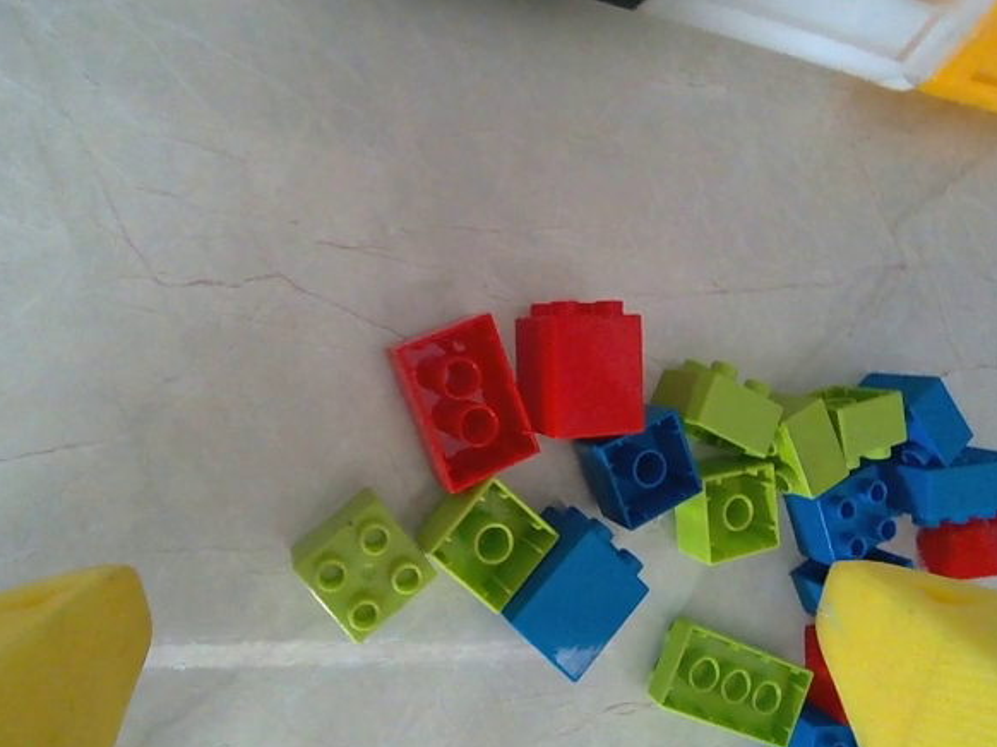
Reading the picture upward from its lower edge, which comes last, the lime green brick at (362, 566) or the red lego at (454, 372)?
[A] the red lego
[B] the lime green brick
[A] the red lego

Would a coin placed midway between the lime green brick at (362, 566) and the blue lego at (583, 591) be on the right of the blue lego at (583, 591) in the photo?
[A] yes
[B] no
[B] no

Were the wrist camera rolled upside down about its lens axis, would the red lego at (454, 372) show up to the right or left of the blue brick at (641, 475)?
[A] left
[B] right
[B] right

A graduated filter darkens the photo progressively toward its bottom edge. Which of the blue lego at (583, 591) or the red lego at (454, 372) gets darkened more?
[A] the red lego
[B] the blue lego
[B] the blue lego

